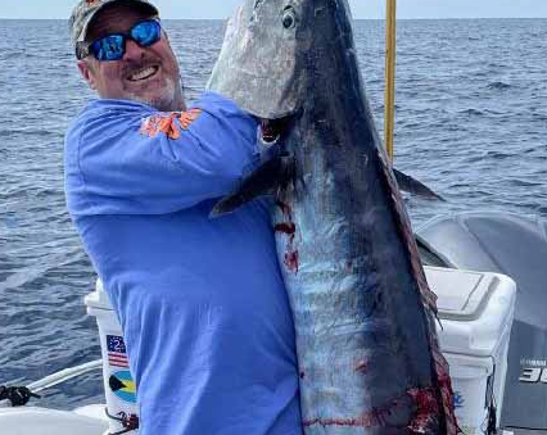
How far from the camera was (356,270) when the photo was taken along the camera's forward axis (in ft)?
6.70

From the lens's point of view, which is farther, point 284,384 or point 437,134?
point 437,134

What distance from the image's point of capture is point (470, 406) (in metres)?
2.58

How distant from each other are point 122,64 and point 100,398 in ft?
15.9

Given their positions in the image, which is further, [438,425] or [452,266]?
[452,266]

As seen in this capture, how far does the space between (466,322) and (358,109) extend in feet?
2.71

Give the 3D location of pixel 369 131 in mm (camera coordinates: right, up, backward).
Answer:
(232, 208, -2091)

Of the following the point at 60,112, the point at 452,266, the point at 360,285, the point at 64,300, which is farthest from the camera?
the point at 60,112

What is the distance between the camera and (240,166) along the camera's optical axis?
6.63ft

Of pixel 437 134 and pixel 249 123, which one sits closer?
pixel 249 123

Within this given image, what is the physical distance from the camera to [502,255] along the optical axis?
4236mm

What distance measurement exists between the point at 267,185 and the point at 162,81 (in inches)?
20.2

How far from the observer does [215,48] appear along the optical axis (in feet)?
196

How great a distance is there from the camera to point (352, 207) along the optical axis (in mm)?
2055

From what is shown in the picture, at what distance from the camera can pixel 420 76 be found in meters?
35.0

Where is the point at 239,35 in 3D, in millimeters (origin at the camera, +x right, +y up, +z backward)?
(-85, 463, -2224)

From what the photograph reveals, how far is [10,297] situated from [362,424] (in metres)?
7.82

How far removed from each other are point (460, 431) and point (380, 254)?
0.77 m

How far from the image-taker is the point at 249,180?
2.00 metres

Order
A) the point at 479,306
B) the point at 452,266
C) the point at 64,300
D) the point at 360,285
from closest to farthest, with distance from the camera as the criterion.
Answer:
the point at 360,285
the point at 479,306
the point at 452,266
the point at 64,300

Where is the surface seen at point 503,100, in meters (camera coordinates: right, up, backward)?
(6.99, 3.55, -25.99)

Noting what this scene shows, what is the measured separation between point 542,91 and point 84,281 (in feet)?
74.3

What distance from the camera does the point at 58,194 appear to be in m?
14.1
